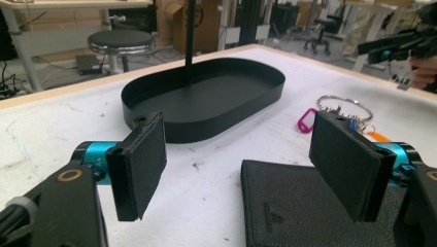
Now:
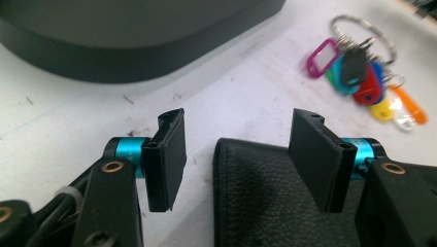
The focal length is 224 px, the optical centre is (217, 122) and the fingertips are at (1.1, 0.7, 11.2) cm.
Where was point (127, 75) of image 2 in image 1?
[189, 137]
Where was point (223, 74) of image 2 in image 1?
[243, 135]
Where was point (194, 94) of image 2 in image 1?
[227, 145]
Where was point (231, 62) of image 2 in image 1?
[248, 129]
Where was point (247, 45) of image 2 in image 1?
[258, 120]
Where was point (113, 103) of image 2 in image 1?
[184, 152]
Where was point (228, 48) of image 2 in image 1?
[245, 122]
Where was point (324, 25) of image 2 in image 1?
[311, 103]
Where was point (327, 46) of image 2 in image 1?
[310, 113]
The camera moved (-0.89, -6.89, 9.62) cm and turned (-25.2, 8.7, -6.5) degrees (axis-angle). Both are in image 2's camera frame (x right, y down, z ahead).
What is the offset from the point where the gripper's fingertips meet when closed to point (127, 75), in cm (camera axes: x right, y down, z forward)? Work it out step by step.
Same point in image 1: (189, 137)
Lens distortion: small
Without the rotation = (189, 137) rotated by (25.2, -8.7, 6.5) degrees = (154, 27)
Shift in y = 27 − 75 = -48 px
Pixels from centre = 27 − 122 = -95 px
Depth = (focal length × move down − pixels from centre × move ahead) ÷ shift = (224 × (-6.89) − (-95) × 9.62) ÷ (-48) = (-1543.36 − (-913.9)) ÷ (-48) = -629.46 ÷ (-48) = 13.1 cm
Right of the camera = (x − centre x) × depth ÷ focal length = (127 − 217) × 13.1 ÷ 224 = -5.3 cm
Down from the camera = (y − centre y) × depth ÷ focal length = (75 − 122) × 13.1 ÷ 224 = -2.7 cm
Offset = (right, down, depth) − fingertips = (-5.3, -2.7, 13.1) − (1.1, 0.7, 11.2) = (-6.4, -3.4, 1.9) cm
Would closing now pinch that exact spot? no
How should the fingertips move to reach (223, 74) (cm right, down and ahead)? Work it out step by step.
Same point in image 1: (243, 135)
Lens distortion: small
Without the rotation = (243, 135) rotated by (25.2, -8.7, 6.5) degrees = (213, 33)
Shift in y = 33 − 74 = -41 px
Pixels from centre = 33 − 122 = -89 px
Depth = (focal length × move down − pixels from centre × move ahead) ÷ shift = (224 × (-6.89) − (-89) × 9.62) ÷ (-41) = (-1543.36 − (-856.18)) ÷ (-41) = -687.18 ÷ (-41) = 16.8 cm
Right of the camera = (x − centre x) × depth ÷ focal length = (223 − 217) × 16.8 ÷ 224 = 0.5 cm
Down from the camera = (y − centre y) × depth ÷ focal length = (74 − 122) × 16.8 ÷ 224 = -3.6 cm
Offset = (right, down, depth) − fingertips = (0.5, -3.6, 16.8) − (1.1, 0.7, 11.2) = (-0.6, -4.3, 5.6) cm
Would closing now pinch that exact spot? no
